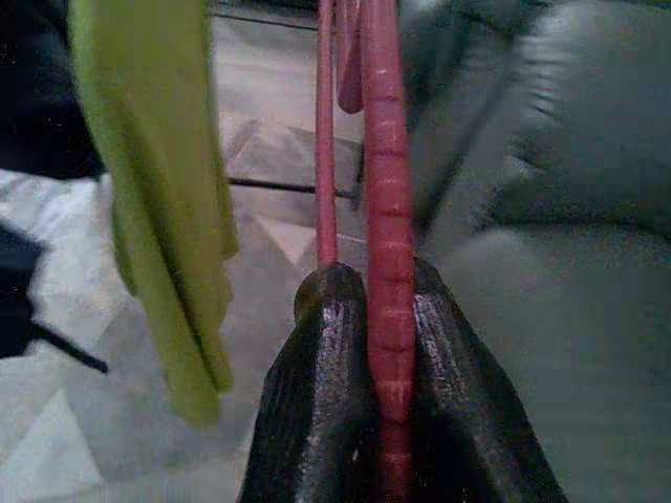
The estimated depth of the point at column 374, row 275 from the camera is 66 millimeters.
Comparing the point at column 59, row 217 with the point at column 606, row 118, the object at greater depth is the point at column 59, row 217.
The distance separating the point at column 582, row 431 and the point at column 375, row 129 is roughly 385 millimeters.
